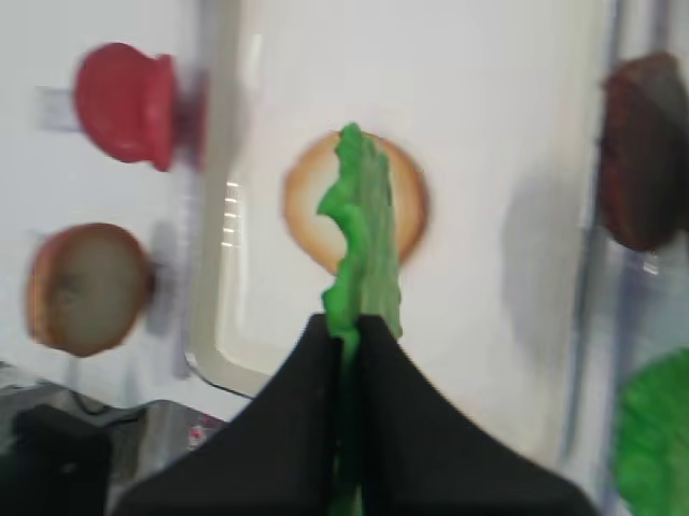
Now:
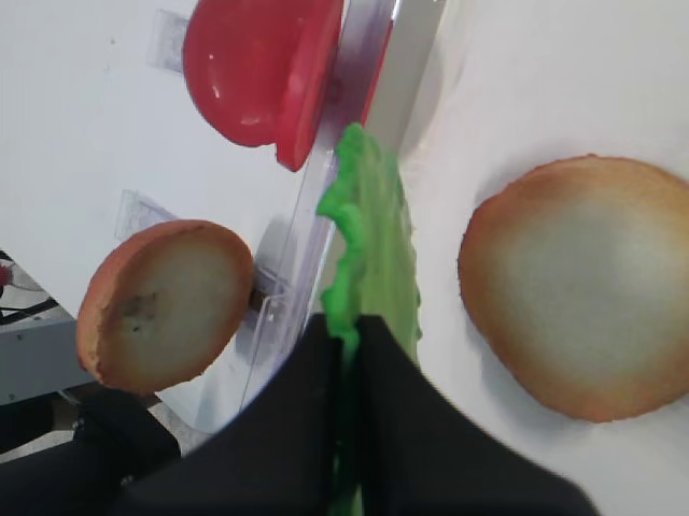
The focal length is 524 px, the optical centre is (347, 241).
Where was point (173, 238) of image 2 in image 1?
[85, 235]
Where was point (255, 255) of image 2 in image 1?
[150, 250]
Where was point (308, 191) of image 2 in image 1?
[177, 195]
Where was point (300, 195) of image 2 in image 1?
[172, 199]
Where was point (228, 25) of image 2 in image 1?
[103, 85]
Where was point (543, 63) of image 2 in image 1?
[301, 83]
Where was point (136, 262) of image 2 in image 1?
[61, 252]
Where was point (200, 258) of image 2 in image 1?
[107, 250]
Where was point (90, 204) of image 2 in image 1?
out of view
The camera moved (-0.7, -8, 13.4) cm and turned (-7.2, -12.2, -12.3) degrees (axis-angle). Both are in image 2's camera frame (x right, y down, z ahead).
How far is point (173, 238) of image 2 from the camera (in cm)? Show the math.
Match in image 1: (85, 235)
Lens distortion: small
With the camera's turn undone = (85, 235) rotated by (7.2, 12.2, 12.3) degrees = (223, 131)
Disparity in y = 131 − 238 = -107 px
Pixels from centre = 131 − 241 = -110 px
Depth = (focal length × move down − pixels from centre × move ahead) / disparity = (524 × (-8) − (-110) × 13.4) / (-107) = (-4192 − (-1474)) / (-107) = -2718 / (-107) = 25.4 cm
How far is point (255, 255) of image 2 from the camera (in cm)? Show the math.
Match in image 1: (150, 250)
Lens distortion: small
With the camera's turn undone = (150, 250) rotated by (7.2, 12.2, 12.3) degrees = (277, 157)
Disparity in y = 157 − 255 = -98 px
Pixels from centre = 157 − 241 = -84 px
Depth = (focal length × move down − pixels from centre × move ahead) / disparity = (524 × (-8) − (-84) × 13.4) / (-98) = (-4192 − (-1125.6)) / (-98) = -3066.4 / (-98) = 31.3 cm
